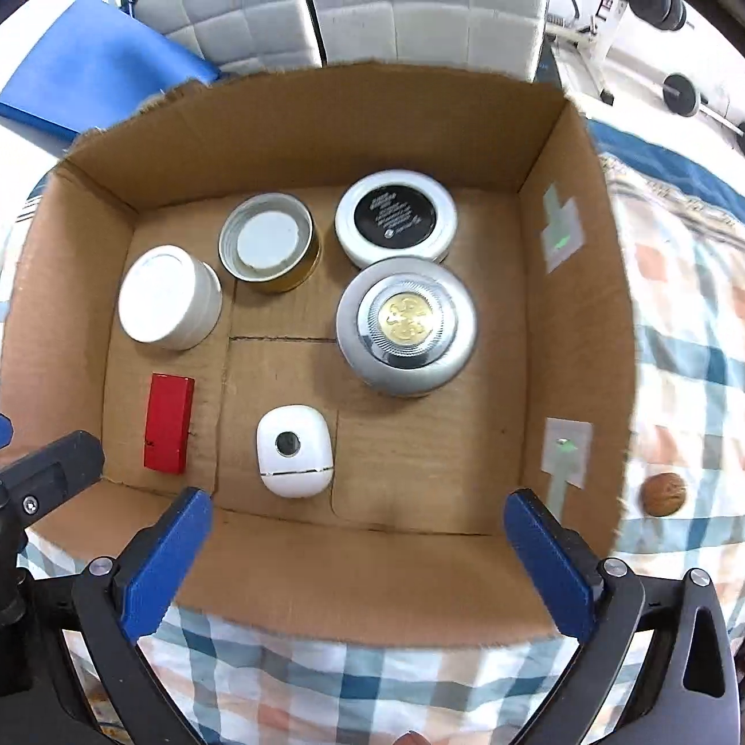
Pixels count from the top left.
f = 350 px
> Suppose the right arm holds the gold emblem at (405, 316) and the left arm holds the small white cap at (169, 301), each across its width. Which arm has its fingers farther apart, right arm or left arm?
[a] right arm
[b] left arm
b
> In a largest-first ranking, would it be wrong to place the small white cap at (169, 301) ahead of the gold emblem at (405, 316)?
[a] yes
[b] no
b
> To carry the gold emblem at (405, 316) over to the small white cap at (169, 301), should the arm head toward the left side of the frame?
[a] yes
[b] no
a
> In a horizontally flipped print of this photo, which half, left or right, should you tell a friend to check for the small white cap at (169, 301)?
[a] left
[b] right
b
